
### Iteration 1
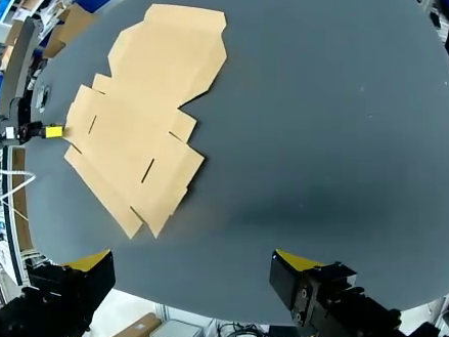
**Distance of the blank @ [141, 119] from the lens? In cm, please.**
approximately 34 centimetres

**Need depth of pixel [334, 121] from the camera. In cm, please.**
approximately 24 centimetres

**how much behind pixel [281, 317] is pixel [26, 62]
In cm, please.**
approximately 98 centimetres


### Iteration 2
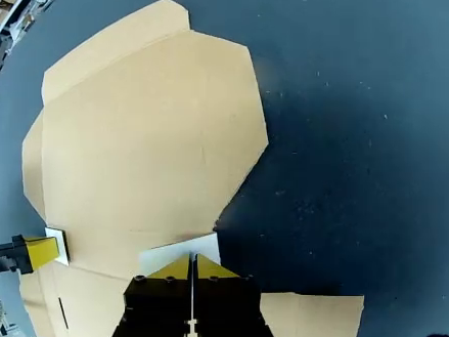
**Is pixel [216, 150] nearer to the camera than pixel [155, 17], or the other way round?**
pixel [216, 150]

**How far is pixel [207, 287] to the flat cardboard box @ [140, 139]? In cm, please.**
approximately 10 centimetres

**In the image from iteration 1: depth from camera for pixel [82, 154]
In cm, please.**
approximately 40 centimetres


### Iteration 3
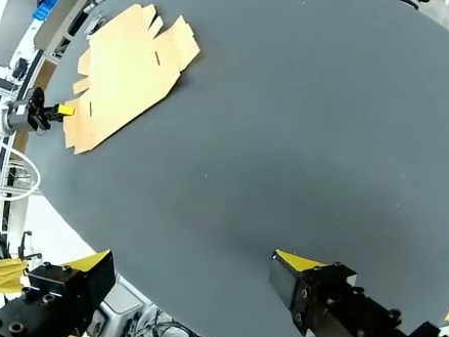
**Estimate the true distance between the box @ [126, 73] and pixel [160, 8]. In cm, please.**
approximately 20 centimetres

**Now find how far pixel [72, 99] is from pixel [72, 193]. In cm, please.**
approximately 26 centimetres

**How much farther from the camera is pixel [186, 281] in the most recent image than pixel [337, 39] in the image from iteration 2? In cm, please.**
16 centimetres

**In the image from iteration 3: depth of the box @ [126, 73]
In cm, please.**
approximately 38 centimetres

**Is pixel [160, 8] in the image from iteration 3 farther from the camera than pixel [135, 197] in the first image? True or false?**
true

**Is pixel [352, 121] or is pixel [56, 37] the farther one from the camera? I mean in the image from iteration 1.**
pixel [56, 37]

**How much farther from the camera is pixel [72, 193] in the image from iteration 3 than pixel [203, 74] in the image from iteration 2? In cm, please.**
25 centimetres

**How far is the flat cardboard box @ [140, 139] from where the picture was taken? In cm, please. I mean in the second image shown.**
approximately 13 centimetres

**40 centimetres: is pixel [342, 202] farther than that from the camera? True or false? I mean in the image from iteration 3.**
false

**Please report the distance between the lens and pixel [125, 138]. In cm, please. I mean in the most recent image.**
approximately 35 centimetres

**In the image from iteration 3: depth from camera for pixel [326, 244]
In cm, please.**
approximately 22 centimetres

